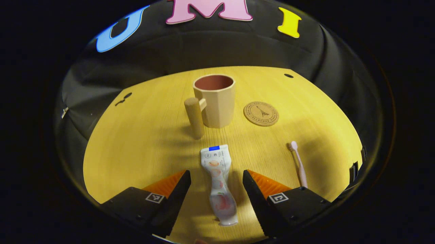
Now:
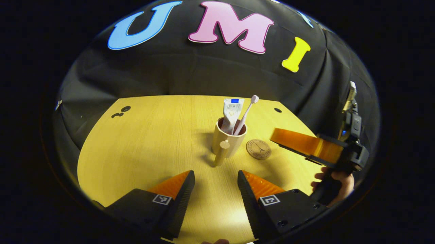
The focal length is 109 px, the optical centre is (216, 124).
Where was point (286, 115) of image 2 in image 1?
[300, 81]
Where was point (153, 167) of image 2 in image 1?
[140, 141]
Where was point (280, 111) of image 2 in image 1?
[292, 76]
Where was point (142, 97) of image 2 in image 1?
[144, 84]
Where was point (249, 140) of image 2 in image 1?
[249, 102]
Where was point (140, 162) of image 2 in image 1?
[131, 137]
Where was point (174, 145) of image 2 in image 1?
[163, 117]
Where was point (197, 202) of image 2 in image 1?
hidden
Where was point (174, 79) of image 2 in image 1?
[168, 60]
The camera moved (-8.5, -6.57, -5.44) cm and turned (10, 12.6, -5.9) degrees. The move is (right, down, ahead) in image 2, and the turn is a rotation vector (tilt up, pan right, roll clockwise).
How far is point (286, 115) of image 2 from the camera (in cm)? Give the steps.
Same point in image 1: (300, 81)
Lens distortion: too large to triangulate
Depth by eye ≈ 59.3 cm
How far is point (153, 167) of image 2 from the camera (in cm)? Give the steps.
Same point in image 1: (140, 141)
Lens distortion: too large to triangulate
Depth by eye ≈ 22.6 cm
